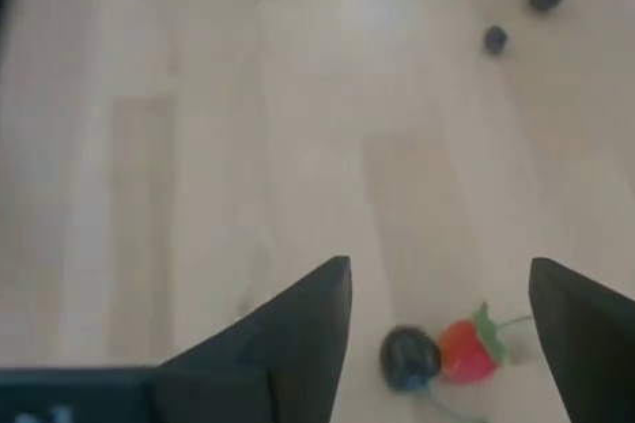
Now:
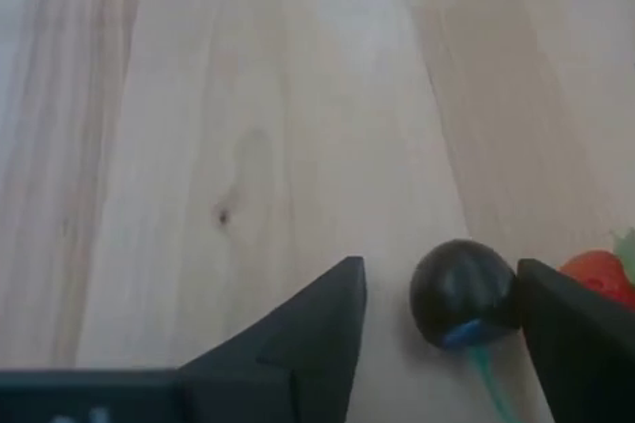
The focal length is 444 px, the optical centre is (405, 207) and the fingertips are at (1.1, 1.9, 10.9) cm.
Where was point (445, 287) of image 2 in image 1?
[396, 353]
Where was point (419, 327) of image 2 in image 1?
[384, 376]
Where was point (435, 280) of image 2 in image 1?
[390, 348]
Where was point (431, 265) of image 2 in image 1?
[387, 340]
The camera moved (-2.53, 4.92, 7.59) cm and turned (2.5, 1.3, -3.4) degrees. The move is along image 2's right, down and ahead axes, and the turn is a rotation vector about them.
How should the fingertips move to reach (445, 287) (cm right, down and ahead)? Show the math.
Same point in image 1: (396, 353)
Lens distortion: small
Corrected for the turn = (396, 353) rotated by (-2.5, -1.3, 3.4) degrees = (376, 374)
Parallax in y = 374 − 287 = 87 px
Pixels from centre = 374 − 207 = 167 px
Depth = (focal length × move down − pixels from centre × move ahead) ÷ parallax = (444 × 4.92 − 167 × 7.59) ÷ 87 = (2184.48 − 1267.53) ÷ 87 = 916.95 ÷ 87 = 10.5 cm
Right of the camera = (x − centre x) × depth ÷ focal length = (445 − 405) × 10.5 ÷ 444 = 0.9 cm
Down from the camera = (y − centre y) × depth ÷ focal length = (287 − 207) × 10.5 ÷ 444 = 1.9 cm
From the fingertips = (right, down, depth) − fingertips = (0.9, 1.9, 10.5) − (1.1, 1.9, 10.9) = (-0.2, 0.0, -0.4) cm
Would the fingertips close on that exact spot? yes
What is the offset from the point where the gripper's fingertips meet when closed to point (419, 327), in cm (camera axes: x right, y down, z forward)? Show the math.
Same point in image 1: (384, 376)
Lens distortion: small
Corrected for the turn = (384, 376) rotated by (-2.5, -1.3, 3.4) degrees = (363, 397)
Parallax in y = 397 − 327 = 70 px
Pixels from centre = 397 − 207 = 190 px
Depth = (focal length × move down − pixels from centre × move ahead) ÷ parallax = (444 × 4.92 − 190 × 7.59) ÷ 70 = (2184.48 − 1442.1) ÷ 70 = 742.38 ÷ 70 = 10.6 cm
Right of the camera = (x − centre x) × depth ÷ focal length = (419 − 405) × 10.6 ÷ 444 = 0.3 cm
Down from the camera = (y − centre y) × depth ÷ focal length = (327 − 207) × 10.6 ÷ 444 = 2.9 cm
From the fingertips = (right, down, depth) − fingertips = (0.3, 2.9, 10.6) − (1.1, 1.9, 10.9) = (-0.8, 1.0, -0.3) cm
Would the fingertips close on that exact spot? yes
